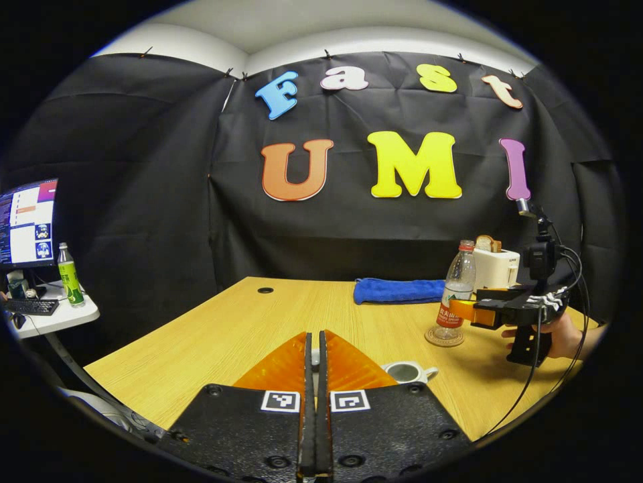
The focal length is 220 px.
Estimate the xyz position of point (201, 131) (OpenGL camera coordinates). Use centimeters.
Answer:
(-56.4, 59.7, -77.6)

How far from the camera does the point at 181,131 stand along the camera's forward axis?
674 millimetres

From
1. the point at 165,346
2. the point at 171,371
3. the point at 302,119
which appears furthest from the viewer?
the point at 302,119

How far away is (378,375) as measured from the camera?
0.282 ft

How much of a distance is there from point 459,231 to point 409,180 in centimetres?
27.7

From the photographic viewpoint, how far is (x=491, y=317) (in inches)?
8.07

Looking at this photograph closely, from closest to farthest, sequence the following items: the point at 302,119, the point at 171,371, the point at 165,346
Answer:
1. the point at 171,371
2. the point at 165,346
3. the point at 302,119

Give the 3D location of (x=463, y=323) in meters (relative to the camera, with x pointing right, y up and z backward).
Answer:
(0.337, -0.216, -0.387)

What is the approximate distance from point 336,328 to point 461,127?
0.93 metres

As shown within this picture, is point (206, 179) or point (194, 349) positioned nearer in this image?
point (194, 349)

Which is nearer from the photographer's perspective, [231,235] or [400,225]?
[400,225]

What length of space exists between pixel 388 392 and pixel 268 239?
82.0 cm

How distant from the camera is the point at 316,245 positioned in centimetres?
79.3

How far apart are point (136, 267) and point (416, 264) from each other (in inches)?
40.76

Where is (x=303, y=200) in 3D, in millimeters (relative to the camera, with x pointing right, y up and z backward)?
(-70, 180, -806)

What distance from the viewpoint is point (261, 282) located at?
2.447ft

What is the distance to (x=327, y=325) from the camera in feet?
1.44

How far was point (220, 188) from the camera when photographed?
0.86 metres

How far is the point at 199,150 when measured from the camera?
2.582ft

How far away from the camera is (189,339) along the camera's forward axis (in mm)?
311

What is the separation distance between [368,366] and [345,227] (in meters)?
0.68

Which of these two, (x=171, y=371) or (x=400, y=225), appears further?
(x=400, y=225)

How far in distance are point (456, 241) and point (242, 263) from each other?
0.88 metres
